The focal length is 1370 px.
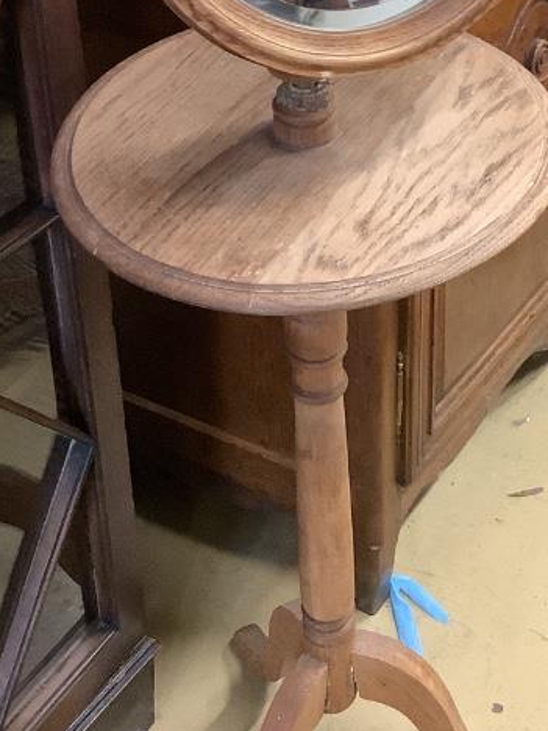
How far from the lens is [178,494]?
1.61m

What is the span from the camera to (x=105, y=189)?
2.75 ft

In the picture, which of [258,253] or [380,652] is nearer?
[258,253]

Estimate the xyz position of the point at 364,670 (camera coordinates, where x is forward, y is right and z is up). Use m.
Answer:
(1.17, 0.08, -0.25)

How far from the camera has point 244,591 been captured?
4.92 ft

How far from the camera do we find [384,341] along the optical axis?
48.6 inches

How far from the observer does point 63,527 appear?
1.17 m

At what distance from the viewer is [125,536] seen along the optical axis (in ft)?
4.11

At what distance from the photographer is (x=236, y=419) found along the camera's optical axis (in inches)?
55.8

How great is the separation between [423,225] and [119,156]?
8.0 inches

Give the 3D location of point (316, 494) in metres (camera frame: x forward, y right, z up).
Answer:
(1.03, 0.03, -0.10)

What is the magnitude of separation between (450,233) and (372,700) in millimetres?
571

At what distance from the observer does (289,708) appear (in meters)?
1.15

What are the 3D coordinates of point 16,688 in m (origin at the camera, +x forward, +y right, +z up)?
(1.19, -0.22, -0.27)

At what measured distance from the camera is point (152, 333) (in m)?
1.41

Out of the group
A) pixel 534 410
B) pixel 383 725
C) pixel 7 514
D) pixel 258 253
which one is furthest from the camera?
pixel 534 410

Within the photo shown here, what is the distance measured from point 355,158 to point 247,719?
0.71 m

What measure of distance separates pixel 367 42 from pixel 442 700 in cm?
63

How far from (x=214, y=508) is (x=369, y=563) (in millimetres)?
254

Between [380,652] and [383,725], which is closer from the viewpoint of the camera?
[380,652]

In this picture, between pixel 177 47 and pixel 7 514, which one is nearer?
pixel 177 47

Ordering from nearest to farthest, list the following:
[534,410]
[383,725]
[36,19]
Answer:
[36,19]
[383,725]
[534,410]

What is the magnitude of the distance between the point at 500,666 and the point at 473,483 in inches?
10.4
